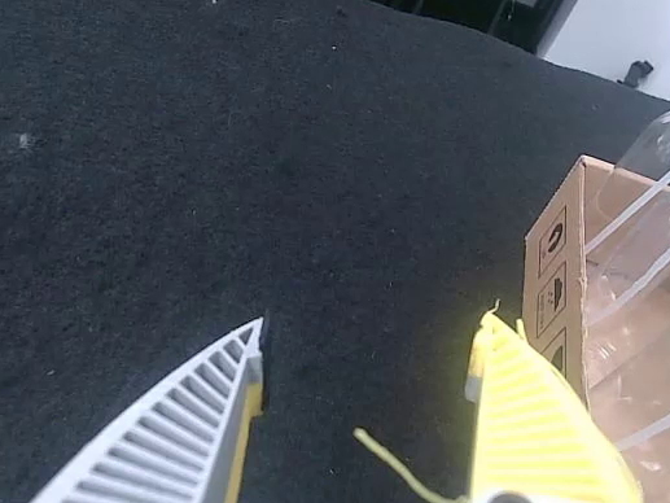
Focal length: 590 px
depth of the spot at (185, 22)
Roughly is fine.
36 centimetres
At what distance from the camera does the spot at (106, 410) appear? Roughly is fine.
19 centimetres
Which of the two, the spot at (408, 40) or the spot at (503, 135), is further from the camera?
the spot at (408, 40)
